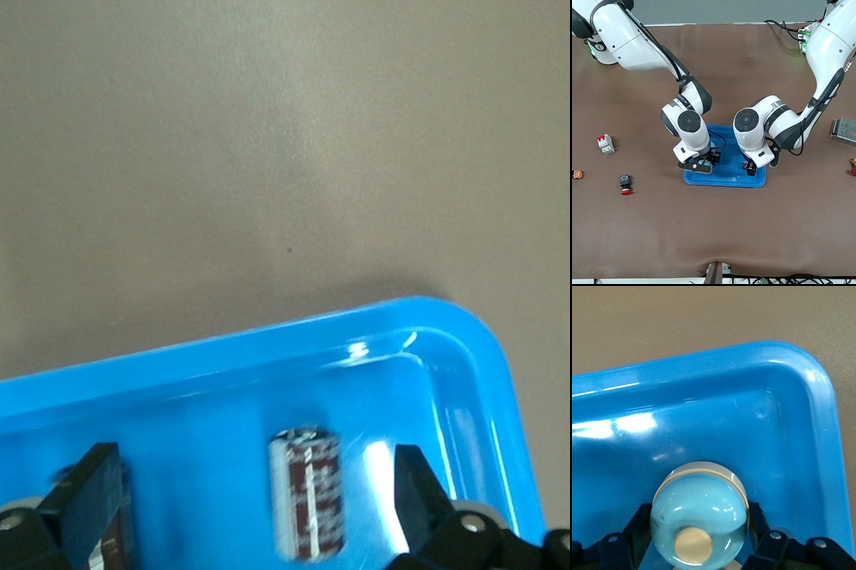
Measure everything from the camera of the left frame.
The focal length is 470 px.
To bring the tool in line with the cylindrical electrolytic capacitor at pixel [308, 492], nudge it right.
To point right at the cylindrical electrolytic capacitor at pixel [308, 492], the image-frame shift for the gripper is down.
Measured from the camera, the cylindrical electrolytic capacitor at pixel [308, 492] is 18 cm away.
